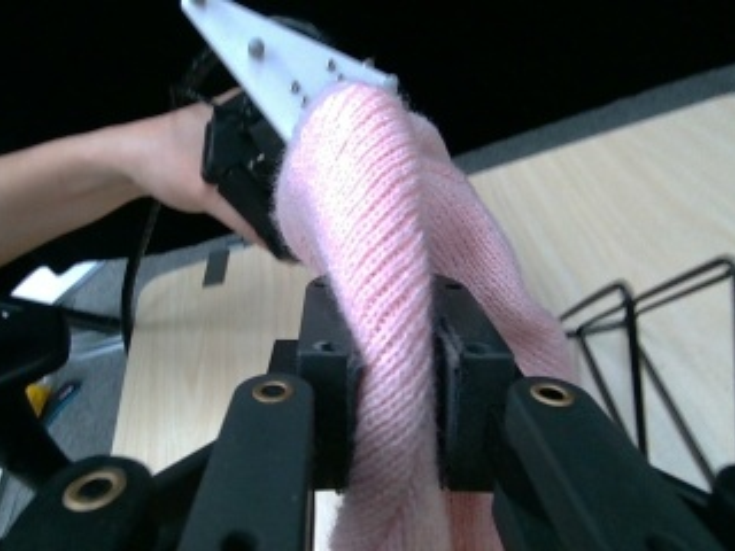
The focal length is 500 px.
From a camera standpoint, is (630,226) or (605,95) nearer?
(630,226)

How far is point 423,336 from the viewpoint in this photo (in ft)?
0.27

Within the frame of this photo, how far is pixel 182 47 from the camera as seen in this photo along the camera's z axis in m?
0.89

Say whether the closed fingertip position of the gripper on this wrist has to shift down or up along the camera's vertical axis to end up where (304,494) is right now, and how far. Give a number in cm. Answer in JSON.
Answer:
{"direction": "down", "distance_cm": 1.7}

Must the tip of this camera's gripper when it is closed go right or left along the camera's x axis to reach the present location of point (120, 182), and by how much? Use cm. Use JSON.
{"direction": "left", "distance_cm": 16.0}

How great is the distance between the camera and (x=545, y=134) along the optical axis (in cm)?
130.4

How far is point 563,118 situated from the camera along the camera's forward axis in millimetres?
1233

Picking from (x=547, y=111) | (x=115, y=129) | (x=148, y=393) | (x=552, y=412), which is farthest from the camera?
(x=547, y=111)

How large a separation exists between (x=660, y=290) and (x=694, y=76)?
49.67 inches

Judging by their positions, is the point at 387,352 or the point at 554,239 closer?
the point at 387,352

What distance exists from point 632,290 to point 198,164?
12.01 inches

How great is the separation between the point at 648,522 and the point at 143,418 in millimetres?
405

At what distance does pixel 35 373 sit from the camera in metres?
0.41

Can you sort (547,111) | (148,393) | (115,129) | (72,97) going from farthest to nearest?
(547,111), (72,97), (148,393), (115,129)

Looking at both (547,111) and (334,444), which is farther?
(547,111)

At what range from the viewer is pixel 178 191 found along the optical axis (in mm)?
278

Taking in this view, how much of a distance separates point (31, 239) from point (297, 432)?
37.5cm

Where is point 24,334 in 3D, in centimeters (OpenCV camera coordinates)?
(-31.0, 5.3, 42.8)

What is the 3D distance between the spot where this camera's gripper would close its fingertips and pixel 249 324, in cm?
33.1

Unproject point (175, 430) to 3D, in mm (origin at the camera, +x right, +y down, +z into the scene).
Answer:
(-147, 119, 374)

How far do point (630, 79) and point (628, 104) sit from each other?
0.15 metres

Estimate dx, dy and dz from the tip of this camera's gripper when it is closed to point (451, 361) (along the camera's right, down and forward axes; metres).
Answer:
(0.012, 0.007, -0.032)

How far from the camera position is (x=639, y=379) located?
1.065 ft

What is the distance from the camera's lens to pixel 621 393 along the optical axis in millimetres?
321

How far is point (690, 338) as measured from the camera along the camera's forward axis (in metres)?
0.34

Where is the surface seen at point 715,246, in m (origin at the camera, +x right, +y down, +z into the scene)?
(0.248, -0.021, 0.374)

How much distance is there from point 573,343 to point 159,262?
1.31m
